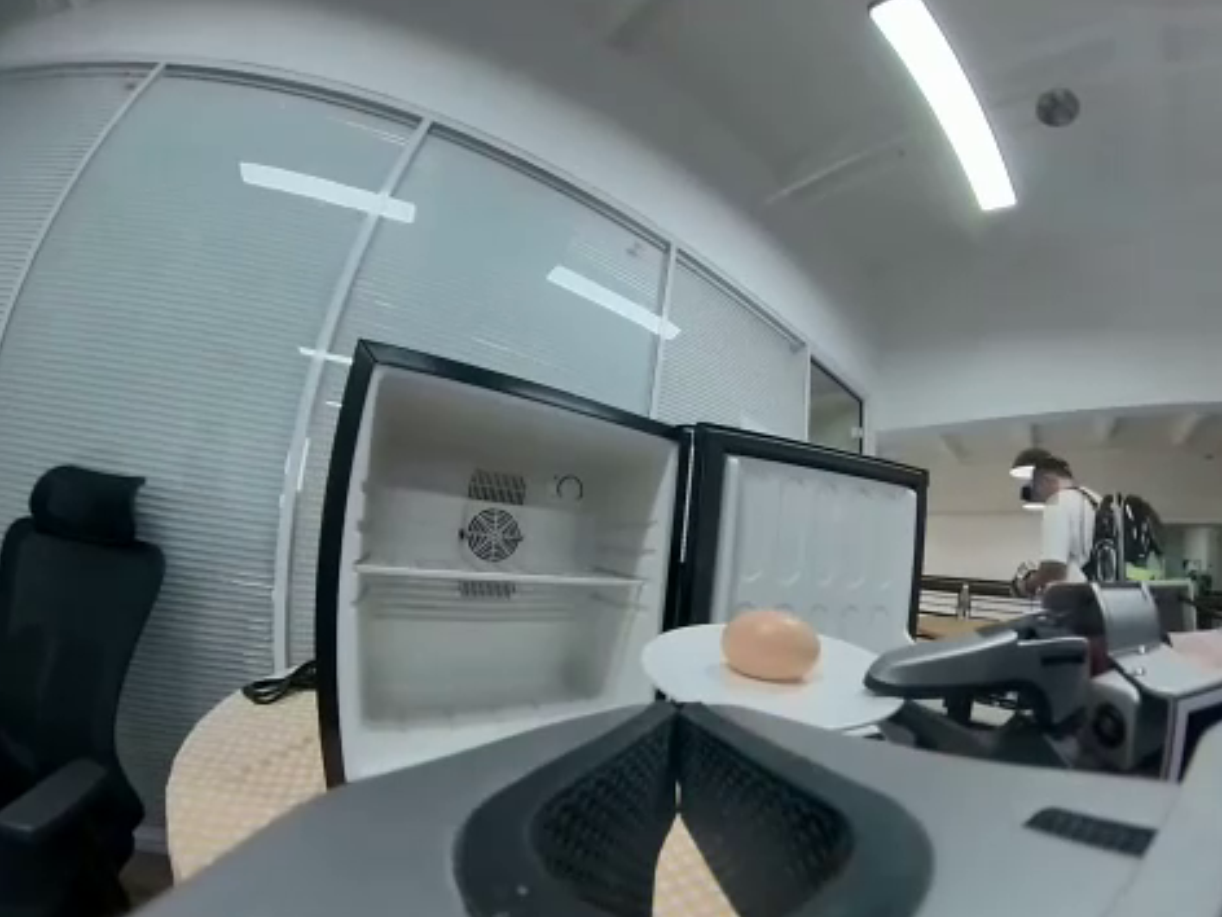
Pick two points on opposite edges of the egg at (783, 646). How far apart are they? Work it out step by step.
True size ≈ 5.5 cm
Endpoints: (723, 646), (819, 646)
Apparent size = 819 - 723 = 96 px
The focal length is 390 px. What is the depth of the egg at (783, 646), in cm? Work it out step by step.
Depth = focal length * true size / apparent size = 390 * 5.5 / 96 = 22.3 cm
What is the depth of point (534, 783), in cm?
6.7
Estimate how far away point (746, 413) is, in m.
1.865
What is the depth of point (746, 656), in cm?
21.1
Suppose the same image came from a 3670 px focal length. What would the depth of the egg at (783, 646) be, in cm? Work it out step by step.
Depth = focal length * true size / apparent size = 3670 * 5.5 / 96 = 210.3 cm
